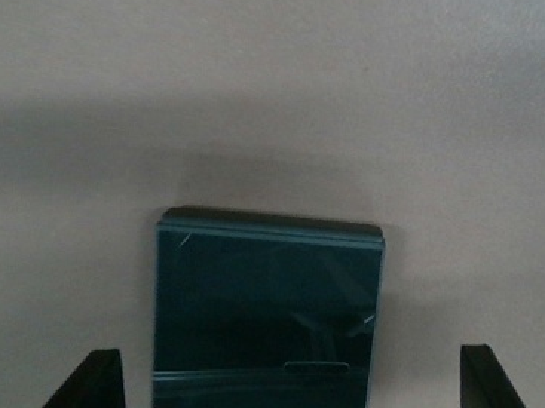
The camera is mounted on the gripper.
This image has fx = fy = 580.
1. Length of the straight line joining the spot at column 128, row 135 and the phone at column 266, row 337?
roughly 0.080 m
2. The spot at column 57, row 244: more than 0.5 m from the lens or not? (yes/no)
no
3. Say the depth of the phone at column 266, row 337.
roughly 0.187 m
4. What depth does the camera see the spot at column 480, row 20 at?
roughly 0.169 m
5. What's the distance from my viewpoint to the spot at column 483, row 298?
roughly 0.192 m
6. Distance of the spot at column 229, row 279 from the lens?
roughly 0.184 m
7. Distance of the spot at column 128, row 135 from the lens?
roughly 0.194 m
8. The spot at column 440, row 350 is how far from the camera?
roughly 0.199 m
